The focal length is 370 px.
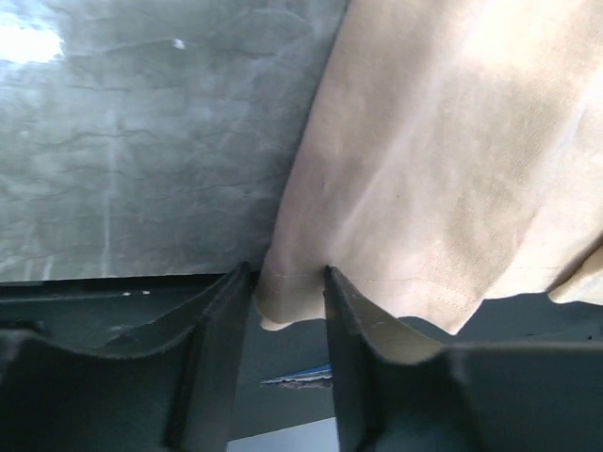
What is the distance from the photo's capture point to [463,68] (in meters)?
0.12

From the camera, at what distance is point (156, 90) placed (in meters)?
0.10

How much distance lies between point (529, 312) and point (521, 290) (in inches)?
1.49

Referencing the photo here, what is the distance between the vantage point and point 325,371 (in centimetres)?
20.2

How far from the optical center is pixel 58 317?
132 mm

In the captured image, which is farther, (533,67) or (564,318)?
(564,318)

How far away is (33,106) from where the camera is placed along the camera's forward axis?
0.09 m

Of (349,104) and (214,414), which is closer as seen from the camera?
(214,414)

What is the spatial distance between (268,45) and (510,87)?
91mm

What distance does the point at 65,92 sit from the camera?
9.4cm

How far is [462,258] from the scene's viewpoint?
167mm

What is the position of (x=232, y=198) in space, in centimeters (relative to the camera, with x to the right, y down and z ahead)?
(-2.4, -1.0, 12.8)

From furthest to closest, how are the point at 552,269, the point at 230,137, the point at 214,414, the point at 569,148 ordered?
the point at 552,269 > the point at 569,148 > the point at 230,137 > the point at 214,414

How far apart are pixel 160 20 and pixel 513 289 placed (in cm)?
23.1

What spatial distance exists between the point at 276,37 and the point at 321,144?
3.5cm

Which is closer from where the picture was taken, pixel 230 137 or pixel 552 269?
pixel 230 137

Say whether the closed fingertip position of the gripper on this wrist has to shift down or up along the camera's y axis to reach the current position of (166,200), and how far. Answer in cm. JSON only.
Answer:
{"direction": "up", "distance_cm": 2.7}

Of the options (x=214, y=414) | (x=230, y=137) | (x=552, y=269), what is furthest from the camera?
(x=552, y=269)

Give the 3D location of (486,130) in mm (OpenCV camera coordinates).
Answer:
(72, -38, 140)

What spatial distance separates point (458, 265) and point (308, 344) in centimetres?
8.2

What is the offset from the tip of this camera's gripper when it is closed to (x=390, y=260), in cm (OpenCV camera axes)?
(4.5, -0.4, 0.9)

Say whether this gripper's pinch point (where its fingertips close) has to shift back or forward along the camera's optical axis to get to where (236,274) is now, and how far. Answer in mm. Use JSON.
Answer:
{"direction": "back", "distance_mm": 21}

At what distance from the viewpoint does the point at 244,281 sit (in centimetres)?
13.3

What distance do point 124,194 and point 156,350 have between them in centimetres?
6.9

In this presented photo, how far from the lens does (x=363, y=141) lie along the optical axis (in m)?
0.12

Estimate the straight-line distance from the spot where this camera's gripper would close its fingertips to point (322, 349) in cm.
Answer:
6.7

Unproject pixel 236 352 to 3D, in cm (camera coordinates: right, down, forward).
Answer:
(-2.1, 4.1, 12.1)
